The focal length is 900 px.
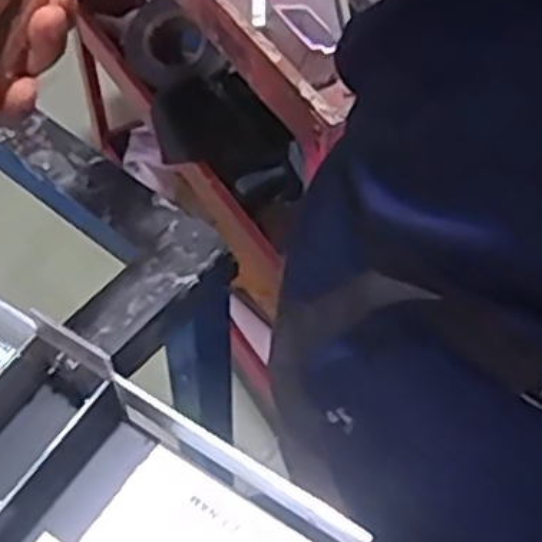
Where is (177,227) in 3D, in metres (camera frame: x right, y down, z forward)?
(-0.065, -0.029, 0.620)

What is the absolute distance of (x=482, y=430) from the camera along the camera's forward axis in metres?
0.39

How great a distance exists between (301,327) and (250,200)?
78.3 cm

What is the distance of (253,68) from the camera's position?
2.970 ft

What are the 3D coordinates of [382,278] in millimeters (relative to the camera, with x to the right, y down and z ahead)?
(43, 4, 359)

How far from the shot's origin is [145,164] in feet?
5.20

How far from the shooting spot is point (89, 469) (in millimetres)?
463

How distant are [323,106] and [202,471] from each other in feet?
1.49

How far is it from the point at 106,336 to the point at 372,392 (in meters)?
0.22

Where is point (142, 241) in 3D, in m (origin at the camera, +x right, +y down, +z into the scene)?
(-0.088, -0.020, 0.614)

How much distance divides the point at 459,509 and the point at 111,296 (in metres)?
0.27

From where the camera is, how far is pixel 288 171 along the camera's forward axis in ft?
3.90

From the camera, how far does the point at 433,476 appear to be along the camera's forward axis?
423 mm

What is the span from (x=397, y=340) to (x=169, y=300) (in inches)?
9.42

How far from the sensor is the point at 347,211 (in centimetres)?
36.6

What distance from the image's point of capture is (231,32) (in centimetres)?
89.9

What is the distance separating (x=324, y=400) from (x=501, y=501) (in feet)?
0.30

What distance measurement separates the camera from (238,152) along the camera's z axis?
1201 mm
